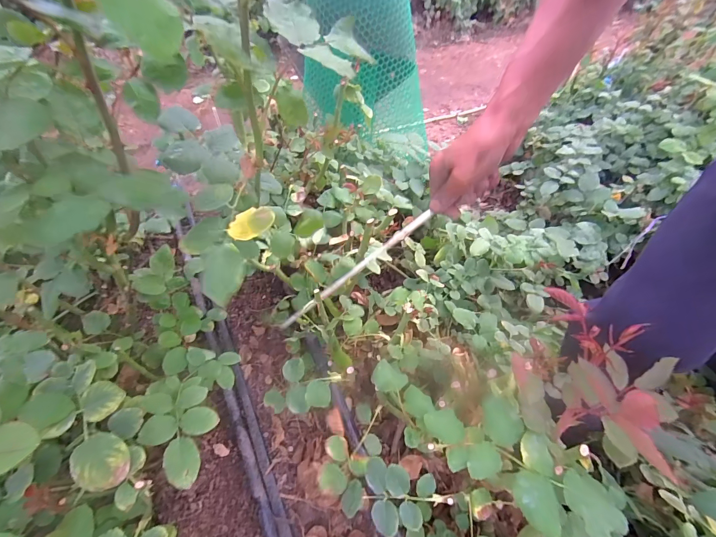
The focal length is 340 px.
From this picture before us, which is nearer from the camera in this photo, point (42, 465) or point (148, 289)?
point (42, 465)

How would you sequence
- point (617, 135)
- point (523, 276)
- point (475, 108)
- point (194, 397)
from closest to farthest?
point (194, 397) < point (523, 276) < point (617, 135) < point (475, 108)

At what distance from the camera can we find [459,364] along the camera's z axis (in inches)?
19.40

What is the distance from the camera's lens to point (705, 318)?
0.986 feet

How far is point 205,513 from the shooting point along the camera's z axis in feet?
1.459

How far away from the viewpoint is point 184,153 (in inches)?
13.15

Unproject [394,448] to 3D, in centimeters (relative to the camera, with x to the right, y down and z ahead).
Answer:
(5.3, 26.2, 48.8)

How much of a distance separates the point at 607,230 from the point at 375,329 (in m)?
0.790

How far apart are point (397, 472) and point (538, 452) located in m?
0.131

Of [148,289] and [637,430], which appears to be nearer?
[637,430]

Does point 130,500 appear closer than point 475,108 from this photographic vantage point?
Yes

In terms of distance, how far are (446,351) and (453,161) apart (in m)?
0.278

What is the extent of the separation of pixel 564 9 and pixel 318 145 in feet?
1.130

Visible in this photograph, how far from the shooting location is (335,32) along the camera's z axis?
0.933 feet

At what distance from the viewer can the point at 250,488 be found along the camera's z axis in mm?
461

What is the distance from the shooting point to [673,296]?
0.297 m

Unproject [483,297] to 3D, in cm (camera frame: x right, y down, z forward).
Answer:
(23.1, 5.3, 62.1)

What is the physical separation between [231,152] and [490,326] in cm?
47.1

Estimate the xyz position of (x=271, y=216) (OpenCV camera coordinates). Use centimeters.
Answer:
(-7.3, -4.4, 28.3)

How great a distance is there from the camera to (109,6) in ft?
0.516

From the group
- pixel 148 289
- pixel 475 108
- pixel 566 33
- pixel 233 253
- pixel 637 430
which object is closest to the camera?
pixel 637 430

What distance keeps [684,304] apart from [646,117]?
1.064m

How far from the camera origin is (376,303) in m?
0.612
